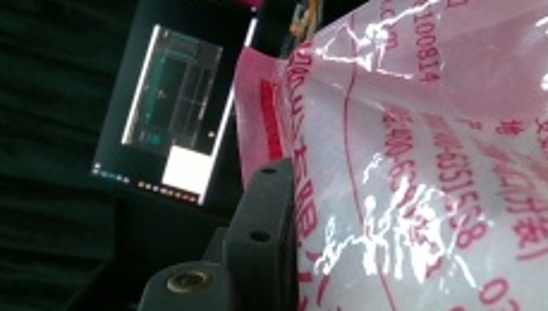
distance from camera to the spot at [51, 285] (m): 1.94
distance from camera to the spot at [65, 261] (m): 1.94
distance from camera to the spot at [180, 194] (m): 1.59
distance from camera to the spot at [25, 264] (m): 1.94
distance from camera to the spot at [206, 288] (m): 0.08
